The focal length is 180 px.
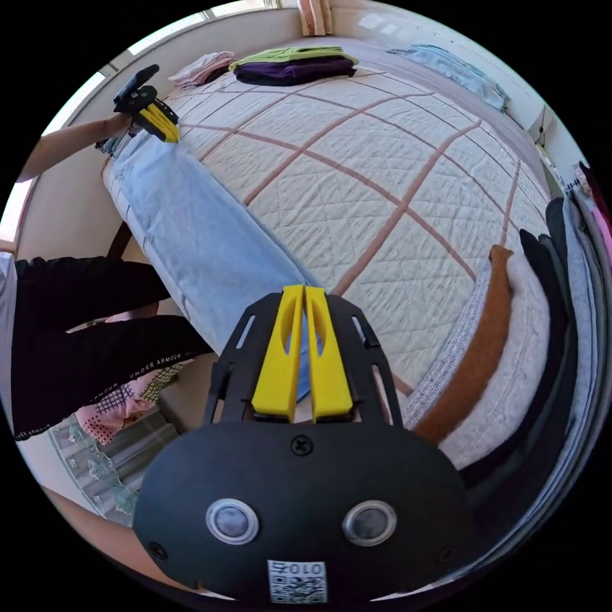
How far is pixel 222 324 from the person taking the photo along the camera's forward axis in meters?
0.238

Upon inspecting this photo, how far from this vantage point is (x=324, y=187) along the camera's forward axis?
22.3cm

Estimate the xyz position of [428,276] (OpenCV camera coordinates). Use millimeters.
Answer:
(168, -50, 208)

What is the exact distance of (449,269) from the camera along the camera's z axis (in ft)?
0.677

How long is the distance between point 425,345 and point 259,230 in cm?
27.4

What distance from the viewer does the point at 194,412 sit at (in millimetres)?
890

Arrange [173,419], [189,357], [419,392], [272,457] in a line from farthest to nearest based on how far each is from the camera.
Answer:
[173,419]
[189,357]
[419,392]
[272,457]

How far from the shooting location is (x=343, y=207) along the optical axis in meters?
0.220

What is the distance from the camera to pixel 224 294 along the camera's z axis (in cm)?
23.6

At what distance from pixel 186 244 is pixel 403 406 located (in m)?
0.407

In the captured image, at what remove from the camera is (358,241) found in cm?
21.7

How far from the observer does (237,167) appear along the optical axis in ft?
0.783

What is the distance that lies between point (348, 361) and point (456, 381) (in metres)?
0.164

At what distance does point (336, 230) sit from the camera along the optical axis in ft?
0.721

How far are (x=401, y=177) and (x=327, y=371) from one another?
0.316m

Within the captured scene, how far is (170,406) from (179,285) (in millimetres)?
1159

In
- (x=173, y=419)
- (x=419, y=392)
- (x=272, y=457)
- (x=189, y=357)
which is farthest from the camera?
(x=173, y=419)

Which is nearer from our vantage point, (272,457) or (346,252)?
(272,457)

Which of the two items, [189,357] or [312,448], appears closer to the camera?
[312,448]

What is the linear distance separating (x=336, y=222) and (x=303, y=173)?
10.5 centimetres

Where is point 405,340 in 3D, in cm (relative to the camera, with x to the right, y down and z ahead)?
(12.9, 3.4, 20.7)

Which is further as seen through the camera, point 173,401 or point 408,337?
point 173,401

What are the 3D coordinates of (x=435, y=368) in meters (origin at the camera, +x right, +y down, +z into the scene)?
(0.164, 0.070, 0.185)
